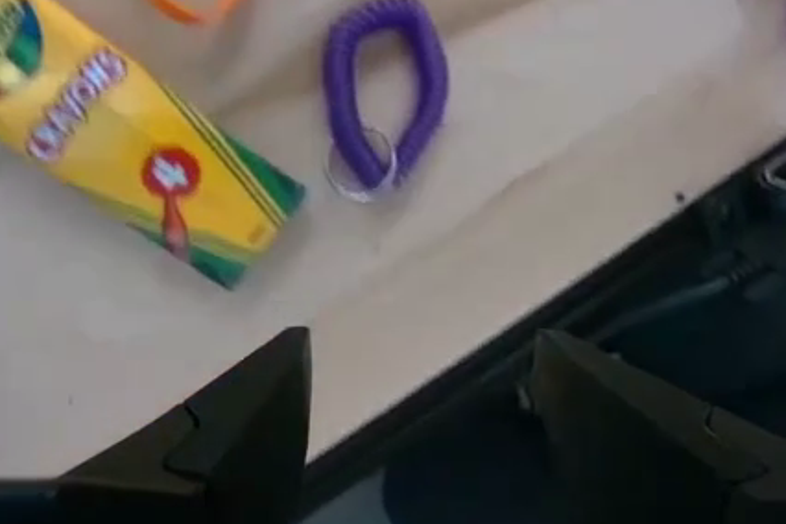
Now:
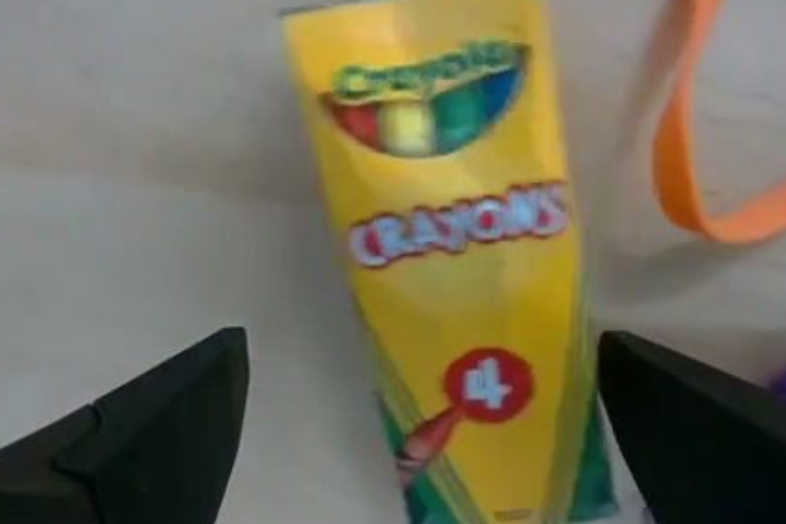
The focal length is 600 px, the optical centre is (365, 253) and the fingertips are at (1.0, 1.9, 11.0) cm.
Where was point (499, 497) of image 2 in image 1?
[240, 228]
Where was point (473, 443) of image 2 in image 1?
[196, 209]
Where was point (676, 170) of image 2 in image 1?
out of view
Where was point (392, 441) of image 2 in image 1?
[158, 242]
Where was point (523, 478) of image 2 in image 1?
[240, 208]
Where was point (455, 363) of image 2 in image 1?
[143, 174]
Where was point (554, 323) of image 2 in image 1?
[171, 117]
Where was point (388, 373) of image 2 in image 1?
[117, 206]
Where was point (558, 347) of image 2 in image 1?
[185, 127]
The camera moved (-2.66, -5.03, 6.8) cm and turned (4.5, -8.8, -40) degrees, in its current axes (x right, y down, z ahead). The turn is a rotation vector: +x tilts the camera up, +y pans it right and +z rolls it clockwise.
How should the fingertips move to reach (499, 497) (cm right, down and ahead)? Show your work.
In image 1: (240, 228)
Lens distortion: small
Corrected for the turn = (240, 228) rotated by (-4.5, 8.8, 40) degrees = (356, 229)
Shift in y = 229 - 497 = -268 px
Pixels from centre = 229 - 253 = -24 px
Depth = (focal length * move down - pixels from centre * move ahead) / shift = (600 * (-5.03) - (-24) * 6.8) / (-268) = (-3018 - (-163.2)) / (-268) = -2854.8 / (-268) = 10.7 cm
Right of the camera = (x - centre x) * depth / focal length = (499 - 365) * 10.7 / 600 = 2.4 cm
Down from the camera = (y - centre y) * depth / focal length = (497 - 253) * 10.7 / 600 = 4.4 cm
Offset = (right, down, depth) - fingertips = (2.4, 4.4, 10.7) - (1.0, 1.9, 11.0) = (1.4, 2.5, -0.3) cm
If I closed now, would that point be between the fingertips? no
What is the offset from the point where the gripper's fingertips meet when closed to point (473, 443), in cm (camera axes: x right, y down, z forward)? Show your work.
In image 1: (196, 209)
Lens distortion: small
Corrected for the turn = (196, 209) rotated by (-4.5, 8.8, 40) degrees = (335, 188)
Shift in y = 188 - 443 = -255 px
Pixels from centre = 188 - 253 = -65 px
Depth = (focal length * move down - pixels from centre * move ahead) / shift = (600 * (-5.03) - (-65) * 6.8) / (-255) = (-3018 - (-442)) / (-255) = -2576 / (-255) = 10.1 cm
Right of the camera = (x - centre x) * depth / focal length = (473 - 365) * 10.1 / 600 = 1.8 cm
Down from the camera = (y - centre y) * depth / focal length = (443 - 253) * 10.1 / 600 = 3.2 cm
Offset = (right, down, depth) - fingertips = (1.8, 3.2, 10.1) - (1.0, 1.9, 11.0) = (0.8, 1.3, -0.9) cm
If I closed now, would that point be between the fingertips? yes
